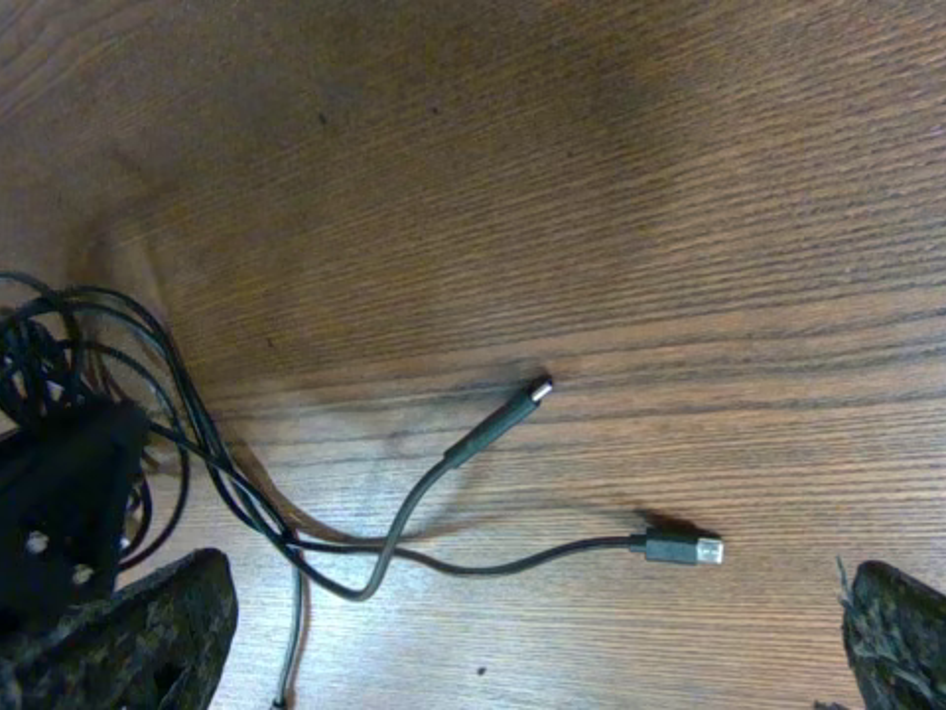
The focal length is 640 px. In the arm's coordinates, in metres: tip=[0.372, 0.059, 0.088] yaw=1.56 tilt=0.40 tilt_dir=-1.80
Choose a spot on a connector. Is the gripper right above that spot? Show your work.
Connector: at (680, 549)
Where the gripper would land: (680, 370)
Error right in the image ≈ 0.005 m
Error up in the image ≈ -0.057 m
Image right, in the arm's axes = (cos(yaw), sin(yaw)) = (cos(1.56), sin(1.56)) = (0.011, 1.000)
Image up, in the arm's axes = (-sin(yaw), cos(yaw)) = (-1.000, 0.011)
Move = error right * image right + error up * image up = 0.005 * (0.011, 1.000) + (-0.057) * (-1.000, 0.011) = (0.057, 0.004) m
Goal = tip + move = (0.372, 0.059) + (0.057, 0.004) = (0.429, 0.063) m
Distance to move = sqrt(0.057^2 + 0.004^2) = 0.057 m
Lined up (within 0.02 m)? 0.057 >= 0.02, so no
